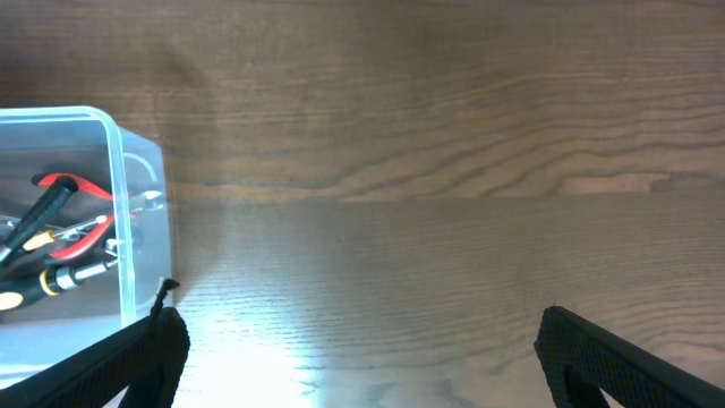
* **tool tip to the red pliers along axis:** 20.0 centimetres
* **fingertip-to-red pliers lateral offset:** Left by 25.2 centimetres
